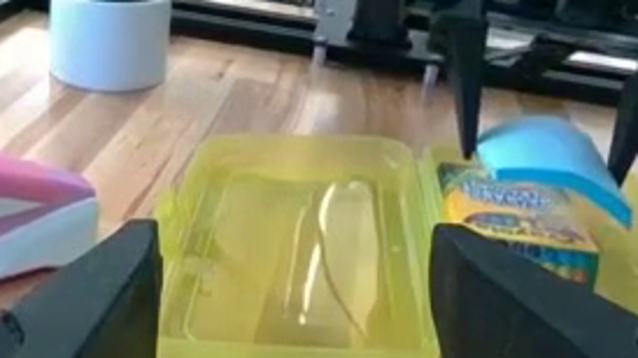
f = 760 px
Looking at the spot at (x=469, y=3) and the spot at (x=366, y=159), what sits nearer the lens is the spot at (x=469, y=3).
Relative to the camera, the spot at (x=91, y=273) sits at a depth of 85 millimeters.
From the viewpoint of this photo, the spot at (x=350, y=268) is 421 millimeters away.
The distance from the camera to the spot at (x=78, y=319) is 72 millimeters.
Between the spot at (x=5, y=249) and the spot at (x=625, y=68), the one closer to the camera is the spot at (x=5, y=249).
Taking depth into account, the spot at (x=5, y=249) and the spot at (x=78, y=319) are 300 millimeters apart.
